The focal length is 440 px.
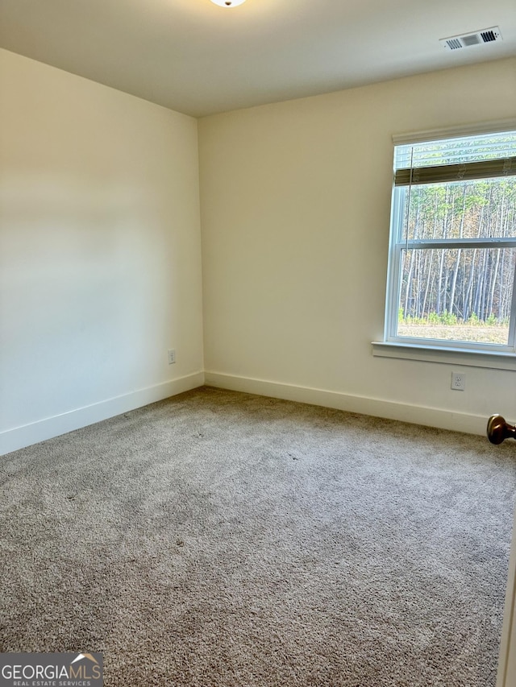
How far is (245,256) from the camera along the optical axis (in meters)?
3.83

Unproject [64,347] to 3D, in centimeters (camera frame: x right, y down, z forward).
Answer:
(-134, 3, 304)

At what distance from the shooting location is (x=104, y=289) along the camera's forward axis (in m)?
3.26

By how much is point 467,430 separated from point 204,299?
249 centimetres

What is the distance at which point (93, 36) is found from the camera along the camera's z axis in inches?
93.3

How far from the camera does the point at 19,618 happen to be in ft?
4.84

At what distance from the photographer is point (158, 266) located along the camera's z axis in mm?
3680

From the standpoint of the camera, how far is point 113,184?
3.24m

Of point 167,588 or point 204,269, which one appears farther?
point 204,269

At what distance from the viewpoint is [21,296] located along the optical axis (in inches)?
108

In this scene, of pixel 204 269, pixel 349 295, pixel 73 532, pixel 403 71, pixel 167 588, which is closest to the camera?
pixel 167 588

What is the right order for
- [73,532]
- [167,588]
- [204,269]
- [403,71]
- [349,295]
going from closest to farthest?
[167,588]
[73,532]
[403,71]
[349,295]
[204,269]

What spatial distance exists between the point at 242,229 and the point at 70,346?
1726mm

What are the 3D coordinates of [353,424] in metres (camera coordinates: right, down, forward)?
(0.71, 0.60, 3.25)

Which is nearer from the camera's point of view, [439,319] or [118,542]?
[118,542]

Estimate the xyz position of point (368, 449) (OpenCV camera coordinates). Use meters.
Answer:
(0.72, 0.69, 2.84)

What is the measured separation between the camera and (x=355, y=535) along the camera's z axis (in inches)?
76.4

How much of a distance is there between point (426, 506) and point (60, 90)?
10.8 ft

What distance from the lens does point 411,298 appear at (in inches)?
126

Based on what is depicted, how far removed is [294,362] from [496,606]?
7.83 ft

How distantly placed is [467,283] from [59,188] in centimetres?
282

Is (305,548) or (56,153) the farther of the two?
(56,153)

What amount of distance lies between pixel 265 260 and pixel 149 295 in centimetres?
102
